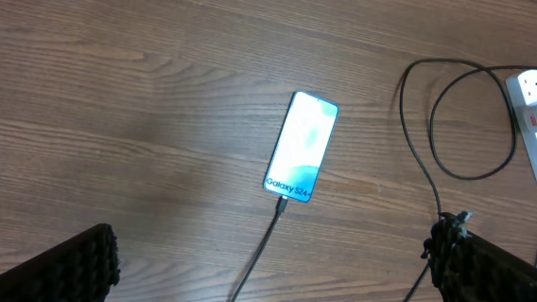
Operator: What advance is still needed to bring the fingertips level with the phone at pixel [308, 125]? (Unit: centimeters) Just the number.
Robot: 35.4
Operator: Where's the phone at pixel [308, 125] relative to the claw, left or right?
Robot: right
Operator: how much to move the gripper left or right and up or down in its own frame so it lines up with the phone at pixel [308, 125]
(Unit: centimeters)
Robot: right by 6.7 and down by 12.4
